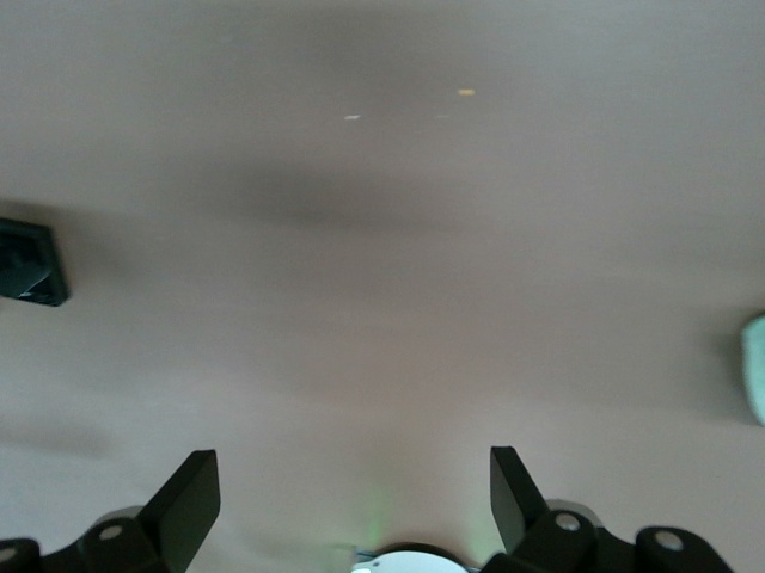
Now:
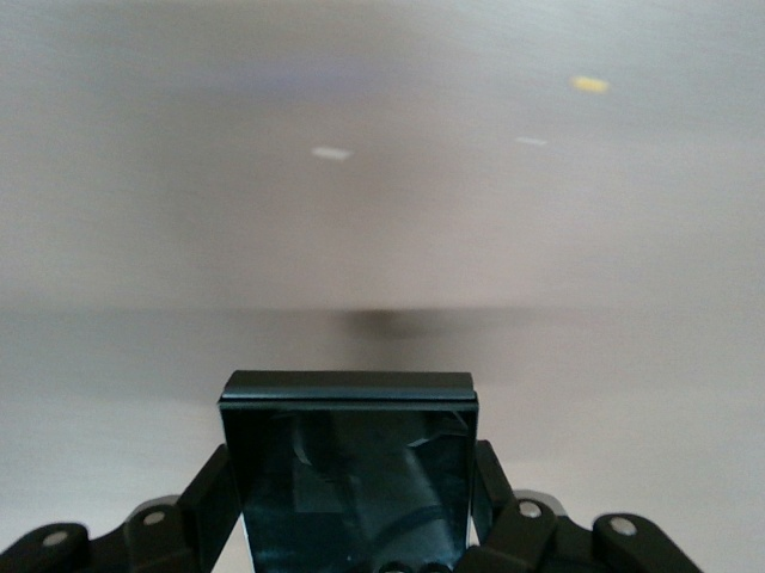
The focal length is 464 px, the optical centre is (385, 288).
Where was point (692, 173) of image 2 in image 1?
[520, 135]
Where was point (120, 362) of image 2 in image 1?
[250, 215]
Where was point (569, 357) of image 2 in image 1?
[470, 230]
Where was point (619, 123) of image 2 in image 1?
[483, 109]
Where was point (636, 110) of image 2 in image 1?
[490, 104]
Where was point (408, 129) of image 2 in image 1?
[388, 108]
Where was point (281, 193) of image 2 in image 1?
[332, 134]
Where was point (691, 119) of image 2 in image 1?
[516, 109]
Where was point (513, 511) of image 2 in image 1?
on the gripper
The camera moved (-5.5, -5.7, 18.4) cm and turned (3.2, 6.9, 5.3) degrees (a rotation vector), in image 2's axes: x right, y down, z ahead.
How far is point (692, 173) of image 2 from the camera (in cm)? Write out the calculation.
In image 1: (520, 135)
Lens distortion: small
Without the rotation = (520, 135) rotated by (-3.2, -6.9, -5.3) degrees = (447, 158)
Shift in x = 447 - 692 = -245 px
Pixels from centre = 447 - 385 = 62 px
Depth = (focal length × move right - pixels from centre × move ahead) / shift = (464 × (-5.5) - 62 × 18.4) / (-245) = (-2552 - 1140.8) / (-245) = -3692.8 / (-245) = 15.1 cm
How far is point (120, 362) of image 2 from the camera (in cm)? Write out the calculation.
In image 1: (250, 215)
Lens distortion: small
Without the rotation = (250, 215) rotated by (-3.2, -6.9, -5.3) degrees = (183, 255)
Shift in y = 255 - 362 = -107 px
Pixels from centre = 255 - 288 = -33 px
Depth = (focal length × move down - pixels from centre × move ahead) / shift = (464 × (-5.7) - (-33) × 18.4) / (-107) = (-2644.8 - (-607.2)) / (-107) = -2037.6 / (-107) = 19.0 cm
